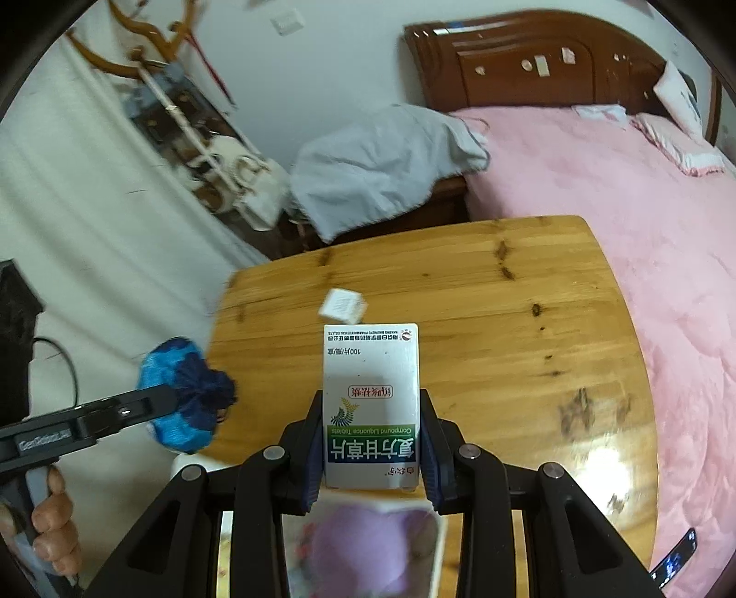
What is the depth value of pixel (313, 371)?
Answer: roughly 36.6 cm
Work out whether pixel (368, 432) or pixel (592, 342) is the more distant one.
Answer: pixel (592, 342)
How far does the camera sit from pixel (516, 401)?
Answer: roughly 25.3 cm
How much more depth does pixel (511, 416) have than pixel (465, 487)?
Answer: roughly 18.7 cm
